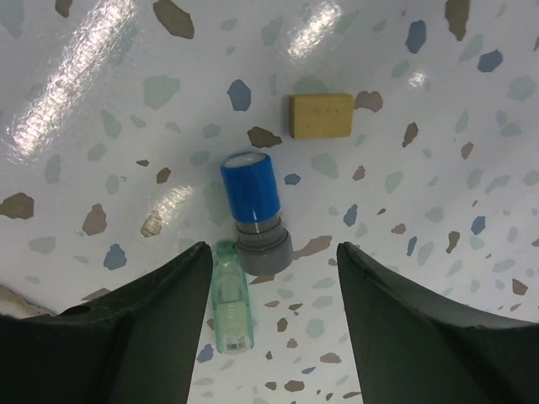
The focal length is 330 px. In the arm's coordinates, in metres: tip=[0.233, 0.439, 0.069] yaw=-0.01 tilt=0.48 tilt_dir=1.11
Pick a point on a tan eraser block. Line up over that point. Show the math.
Tan eraser block: at (318, 115)
Where the gripper would land: (261, 217)
Error right in the image ≈ 0.034 m
Error up in the image ≈ 0.049 m
Image right, in the arm's axes = (cos(yaw), sin(yaw)) = (cos(-0.01), sin(-0.01)) = (1.000, -0.010)
Image up, in the arm's axes = (-sin(yaw), cos(yaw)) = (0.010, 1.000)
Move = error right * image right + error up * image up = 0.034 * (1.000, -0.010) + 0.049 * (0.010, 1.000) = (0.034, 0.049) m
Target = tip + move = (0.233, 0.439) + (0.034, 0.049) = (0.267, 0.488) m
Distance to move = sqrt(0.034^2 + 0.049^2) = 0.060 m
Lined up to begin with (within 0.02 m)? 0.060 >= 0.02, so no
